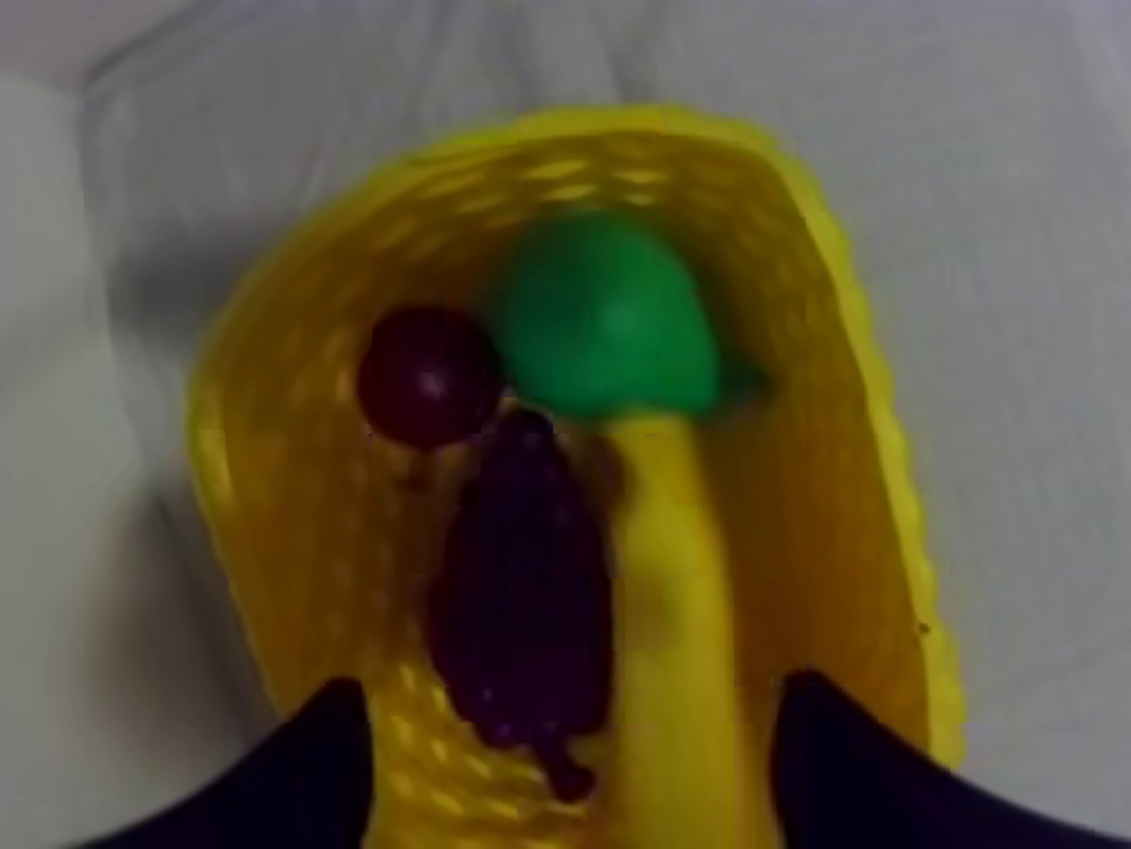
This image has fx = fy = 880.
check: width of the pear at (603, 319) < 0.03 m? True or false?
False
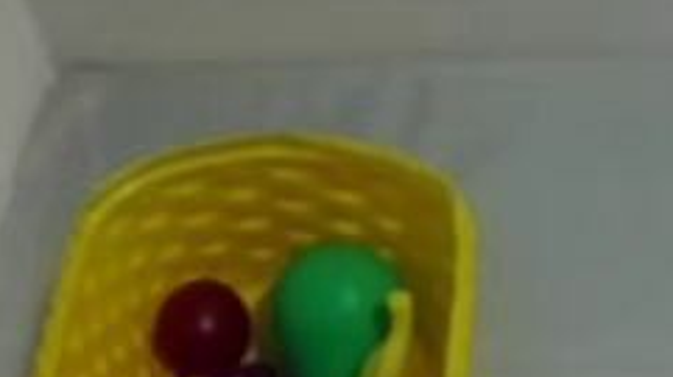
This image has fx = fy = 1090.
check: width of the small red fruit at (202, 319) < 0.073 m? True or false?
True
